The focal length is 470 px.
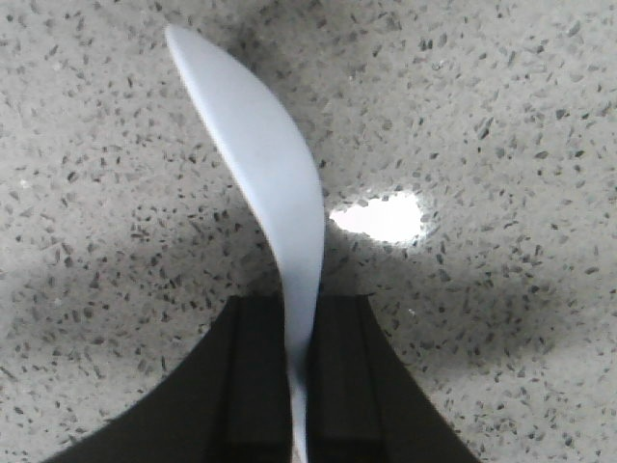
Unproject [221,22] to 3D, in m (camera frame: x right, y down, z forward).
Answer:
(-0.018, -0.046, 0.115)

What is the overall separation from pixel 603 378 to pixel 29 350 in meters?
0.16

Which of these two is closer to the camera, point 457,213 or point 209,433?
point 209,433

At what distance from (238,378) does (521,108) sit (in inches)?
3.73

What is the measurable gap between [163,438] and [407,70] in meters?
0.10

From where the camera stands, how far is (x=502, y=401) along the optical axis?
0.446 feet

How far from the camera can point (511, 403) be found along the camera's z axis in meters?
0.14

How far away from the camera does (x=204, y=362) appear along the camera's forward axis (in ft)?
0.28

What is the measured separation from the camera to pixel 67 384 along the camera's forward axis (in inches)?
5.22

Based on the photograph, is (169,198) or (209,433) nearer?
(209,433)

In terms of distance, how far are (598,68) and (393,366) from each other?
0.09 metres

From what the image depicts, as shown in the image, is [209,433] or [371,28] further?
[371,28]

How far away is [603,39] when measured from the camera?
0.12 m

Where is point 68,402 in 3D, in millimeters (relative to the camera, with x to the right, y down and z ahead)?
(-63, 53, 134)

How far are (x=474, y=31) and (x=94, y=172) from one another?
101 mm

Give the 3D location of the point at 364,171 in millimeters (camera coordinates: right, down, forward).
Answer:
(18, -11, 123)

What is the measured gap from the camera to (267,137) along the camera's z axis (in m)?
0.10

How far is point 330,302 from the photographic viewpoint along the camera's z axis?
10.9 centimetres

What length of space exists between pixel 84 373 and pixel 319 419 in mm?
83

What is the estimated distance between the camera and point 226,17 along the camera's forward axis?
0.12 meters

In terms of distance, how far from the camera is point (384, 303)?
0.427 ft
